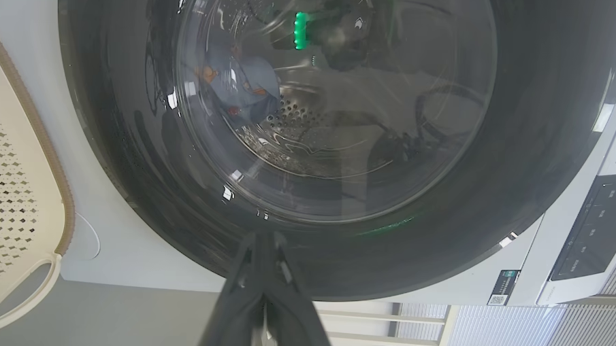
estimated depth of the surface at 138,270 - 46.2 cm
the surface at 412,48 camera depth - 31.1 cm
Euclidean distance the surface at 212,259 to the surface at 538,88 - 34.4 cm
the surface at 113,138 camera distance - 30.6 cm
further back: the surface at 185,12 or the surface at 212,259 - the surface at 212,259
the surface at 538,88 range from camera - 28.2 cm
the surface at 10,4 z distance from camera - 29.1 cm
